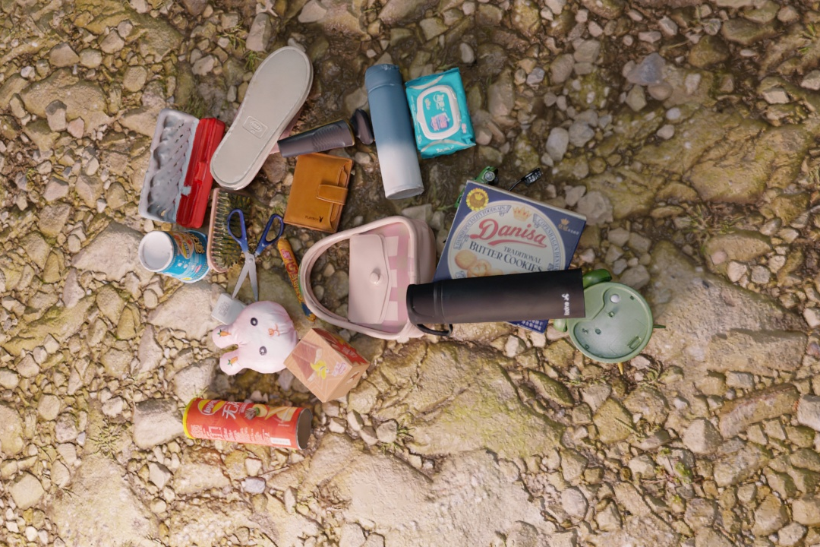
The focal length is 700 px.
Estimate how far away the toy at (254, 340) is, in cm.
117.3
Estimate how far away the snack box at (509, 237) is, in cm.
102.5
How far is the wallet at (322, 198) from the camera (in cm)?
118.6
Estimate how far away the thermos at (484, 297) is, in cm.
98.6
